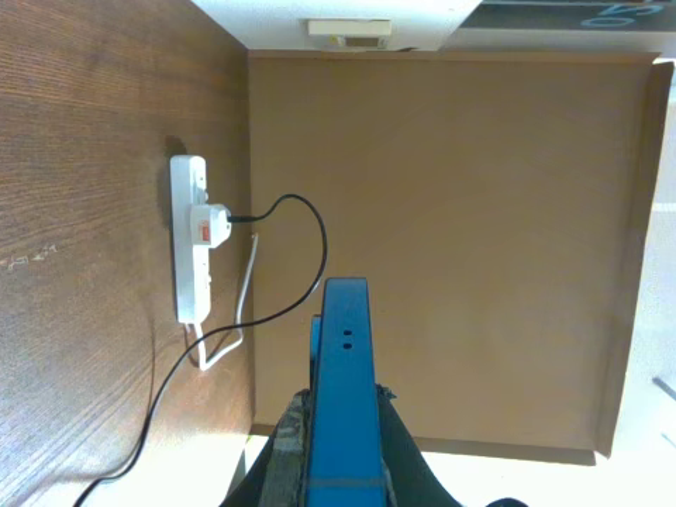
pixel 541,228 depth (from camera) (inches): 35.7
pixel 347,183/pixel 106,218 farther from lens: pixel 347,183
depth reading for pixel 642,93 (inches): 33.3
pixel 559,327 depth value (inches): 37.3
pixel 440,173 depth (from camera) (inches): 35.5
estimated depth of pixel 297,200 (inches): 36.9
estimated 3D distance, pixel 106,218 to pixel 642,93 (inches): 36.9
